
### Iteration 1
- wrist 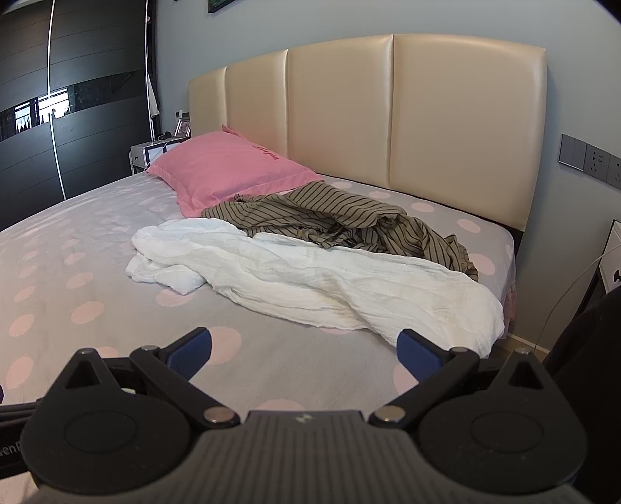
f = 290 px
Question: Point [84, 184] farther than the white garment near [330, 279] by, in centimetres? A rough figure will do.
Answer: 138 cm behind.


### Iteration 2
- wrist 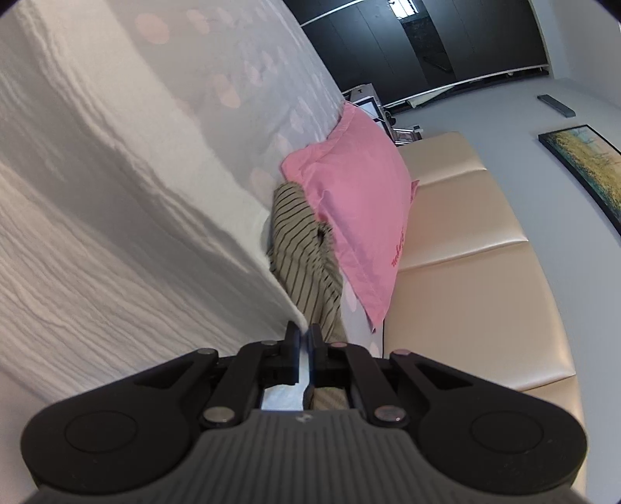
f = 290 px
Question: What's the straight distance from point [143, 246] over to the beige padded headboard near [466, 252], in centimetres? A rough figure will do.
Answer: It comes to 93 cm.

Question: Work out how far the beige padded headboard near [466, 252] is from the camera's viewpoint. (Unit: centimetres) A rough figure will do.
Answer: Its depth is about 86 cm.


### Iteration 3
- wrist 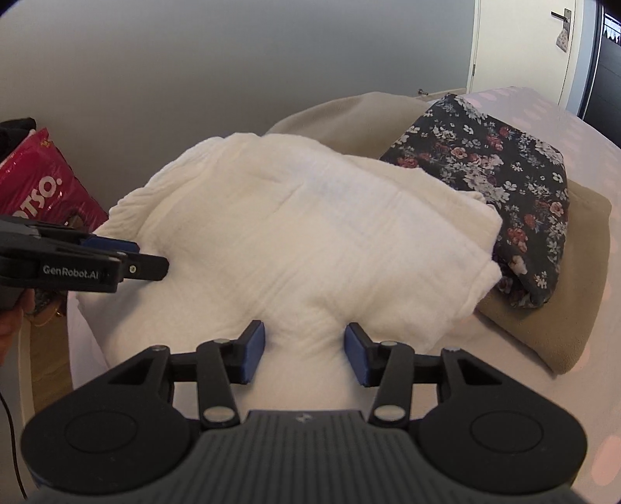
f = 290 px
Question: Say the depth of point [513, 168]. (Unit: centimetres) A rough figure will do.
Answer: About 30 cm.

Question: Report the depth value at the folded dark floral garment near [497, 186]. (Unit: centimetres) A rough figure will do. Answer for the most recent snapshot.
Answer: The depth is 29 cm.

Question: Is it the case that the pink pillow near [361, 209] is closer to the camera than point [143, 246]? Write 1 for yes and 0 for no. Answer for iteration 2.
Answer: 0

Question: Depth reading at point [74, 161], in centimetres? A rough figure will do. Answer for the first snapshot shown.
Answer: Point [74, 161] sits about 171 cm away.

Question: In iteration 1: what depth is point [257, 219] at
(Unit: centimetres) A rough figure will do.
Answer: Depth: 66 cm.

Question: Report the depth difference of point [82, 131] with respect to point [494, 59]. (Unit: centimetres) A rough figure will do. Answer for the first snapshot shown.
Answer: It's 113 cm deeper.

